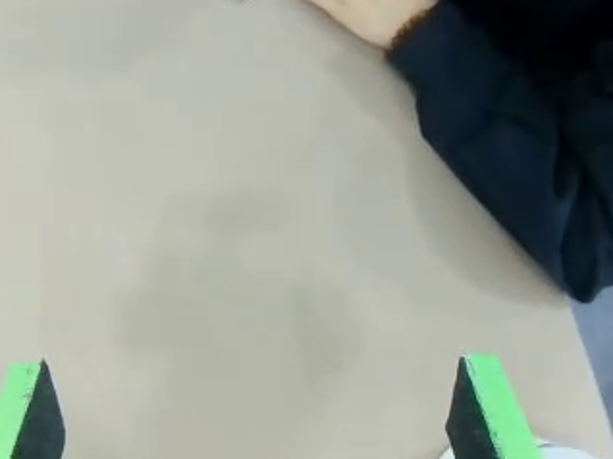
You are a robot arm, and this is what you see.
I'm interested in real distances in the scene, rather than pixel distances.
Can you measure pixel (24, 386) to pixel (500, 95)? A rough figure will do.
Looks like 47 cm.

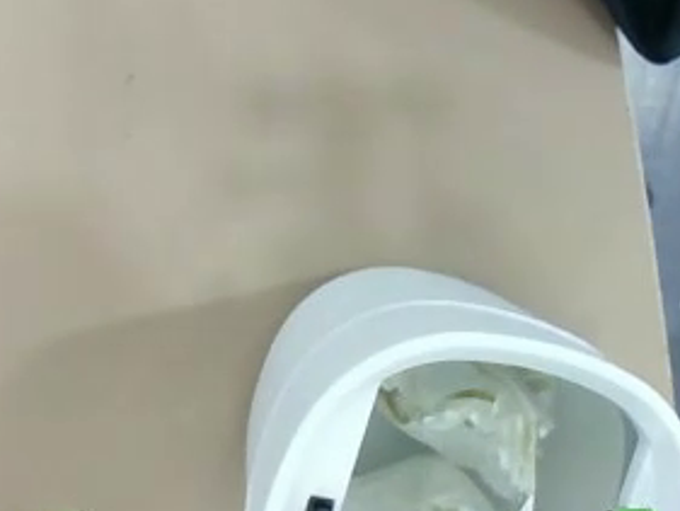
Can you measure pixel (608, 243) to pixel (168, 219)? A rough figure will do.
Looks like 19 cm.

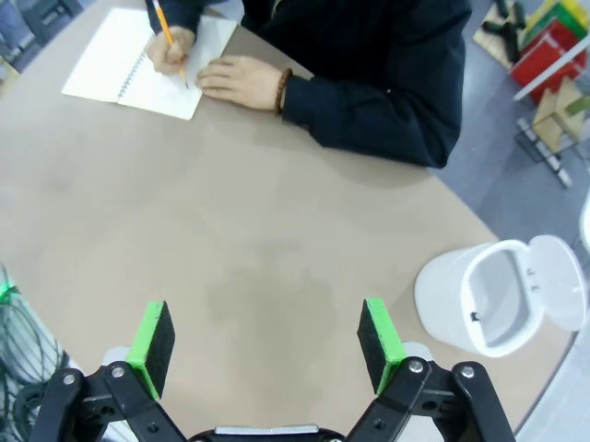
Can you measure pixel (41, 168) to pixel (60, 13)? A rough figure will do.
Looks like 191 cm.

